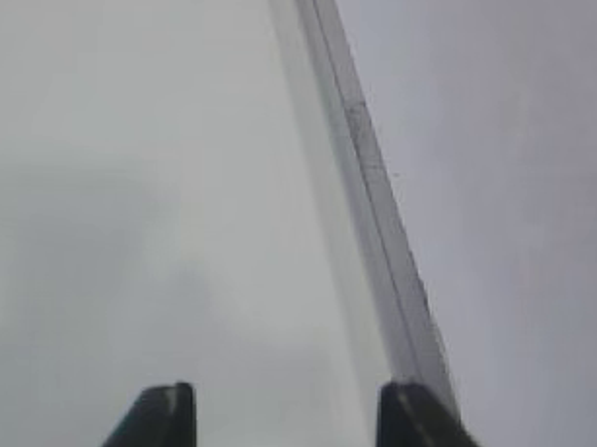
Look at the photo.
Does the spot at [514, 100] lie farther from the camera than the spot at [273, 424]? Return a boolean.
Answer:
true
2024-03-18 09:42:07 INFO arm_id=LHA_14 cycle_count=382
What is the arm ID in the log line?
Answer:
The arm ID is LHA_14.
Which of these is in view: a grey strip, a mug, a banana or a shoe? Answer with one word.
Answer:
Strip
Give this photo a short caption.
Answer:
Grey strip running between two pale surfaces
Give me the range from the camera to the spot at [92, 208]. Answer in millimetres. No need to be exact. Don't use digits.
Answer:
four hundred fifty millimetres
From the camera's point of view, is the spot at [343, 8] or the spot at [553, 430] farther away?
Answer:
the spot at [343, 8]
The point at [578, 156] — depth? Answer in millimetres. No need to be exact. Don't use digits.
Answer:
four hundred forty-five millimetres
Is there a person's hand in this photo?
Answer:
No, there is no hand in view.
